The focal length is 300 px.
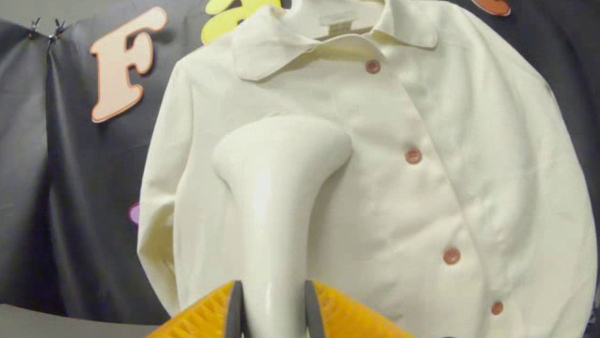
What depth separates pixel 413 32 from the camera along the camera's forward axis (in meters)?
0.279

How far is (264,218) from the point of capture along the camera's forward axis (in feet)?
0.514

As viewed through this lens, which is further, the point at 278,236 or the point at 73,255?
the point at 73,255

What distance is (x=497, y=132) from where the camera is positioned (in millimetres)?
241

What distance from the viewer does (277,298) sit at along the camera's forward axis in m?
0.127

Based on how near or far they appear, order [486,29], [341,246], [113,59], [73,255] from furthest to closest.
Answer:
[113,59] > [73,255] > [486,29] > [341,246]

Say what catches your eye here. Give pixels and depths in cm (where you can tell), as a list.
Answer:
- white garment steamer (275, 198): 16.5 cm
- white hanger (326, 8)
- cream button-up shirt (446, 179): 22.6 cm

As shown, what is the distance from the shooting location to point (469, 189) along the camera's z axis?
0.224 m

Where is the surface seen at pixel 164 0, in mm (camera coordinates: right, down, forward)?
(-404, -588, 718)

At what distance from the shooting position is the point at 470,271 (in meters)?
0.198

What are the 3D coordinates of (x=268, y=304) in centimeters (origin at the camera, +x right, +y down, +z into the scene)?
(-1.3, 7.1, 12.5)

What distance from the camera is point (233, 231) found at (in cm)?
22.3

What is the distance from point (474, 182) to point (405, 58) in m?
0.150

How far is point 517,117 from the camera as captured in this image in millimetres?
246

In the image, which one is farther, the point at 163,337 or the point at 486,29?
the point at 486,29

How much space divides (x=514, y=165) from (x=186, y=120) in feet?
1.011

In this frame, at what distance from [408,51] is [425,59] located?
2.0cm

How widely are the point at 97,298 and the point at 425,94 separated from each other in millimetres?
766
